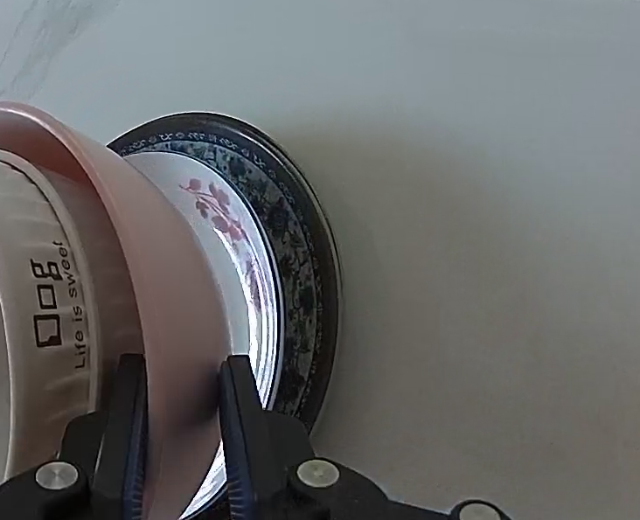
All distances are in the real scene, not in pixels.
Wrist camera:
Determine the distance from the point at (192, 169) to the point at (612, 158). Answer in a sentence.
The direct distance between the point at (192, 169) and the point at (612, 158) works out to 17.6 cm.
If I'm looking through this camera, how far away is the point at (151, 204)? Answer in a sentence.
In this image, the depth of the point at (151, 204) is roughly 12.2 cm.
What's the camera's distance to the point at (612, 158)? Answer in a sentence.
Measured from the camera, the point at (612, 158) is 18.7 cm away.
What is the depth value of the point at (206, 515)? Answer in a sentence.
From where the picture was taken, the point at (206, 515) is about 19.2 cm away.
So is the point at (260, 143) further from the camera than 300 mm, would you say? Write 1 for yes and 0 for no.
0
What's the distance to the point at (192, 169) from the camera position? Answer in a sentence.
Measured from the camera, the point at (192, 169) is 22.6 cm away.
